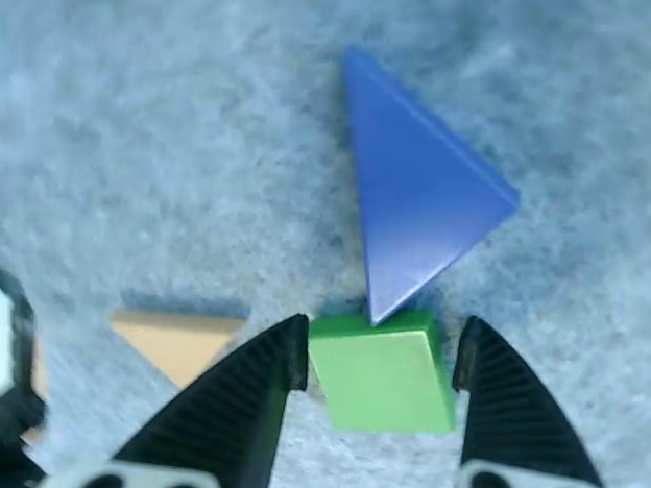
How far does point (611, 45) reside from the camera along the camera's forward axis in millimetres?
87

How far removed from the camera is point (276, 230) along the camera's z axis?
128 millimetres

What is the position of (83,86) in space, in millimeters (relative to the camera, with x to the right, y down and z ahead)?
(-64, -42, 127)

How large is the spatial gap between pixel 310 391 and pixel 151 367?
0.192 feet

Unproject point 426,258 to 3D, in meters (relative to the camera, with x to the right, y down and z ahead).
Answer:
(0.023, 0.003, 0.107)

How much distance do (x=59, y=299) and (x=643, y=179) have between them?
17.6cm

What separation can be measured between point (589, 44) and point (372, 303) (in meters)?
0.072

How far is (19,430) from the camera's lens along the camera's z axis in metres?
0.208

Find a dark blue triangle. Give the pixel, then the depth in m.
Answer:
(416, 193), 0.102 m

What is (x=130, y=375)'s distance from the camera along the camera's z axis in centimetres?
17.2

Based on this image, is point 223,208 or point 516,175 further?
point 223,208

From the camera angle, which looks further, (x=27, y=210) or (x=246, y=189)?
(x=27, y=210)

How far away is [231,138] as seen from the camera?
12.0 centimetres

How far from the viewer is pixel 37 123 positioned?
5.39 inches

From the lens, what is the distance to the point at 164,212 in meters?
0.137

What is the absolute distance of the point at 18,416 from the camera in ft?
0.669

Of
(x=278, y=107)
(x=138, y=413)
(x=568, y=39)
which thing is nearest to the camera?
(x=568, y=39)

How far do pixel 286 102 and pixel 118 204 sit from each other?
6.3 cm

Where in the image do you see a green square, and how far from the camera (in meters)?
(382, 375), 0.123 meters

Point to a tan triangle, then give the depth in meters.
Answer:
[177, 343], 0.145 meters
